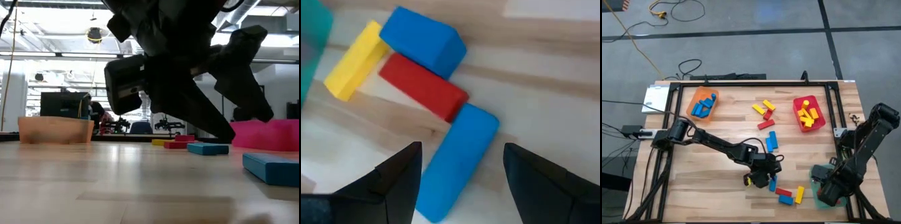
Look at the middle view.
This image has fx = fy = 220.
Q: For my lab report, what is the width of the red oblong block at pixel x=422, y=86? (in inches) Digits only.
A: 0.9
Q: I need the actual distance from the yellow oblong block at pixel x=355, y=59 to the long blue oblong block at pixel x=457, y=159, not the on-screen one. (in inches) Digits only.
A: 5.2
Q: So how far away from us is the yellow oblong block at pixel x=355, y=59 in this picture? (in inches) Digits only.
A: 7.7
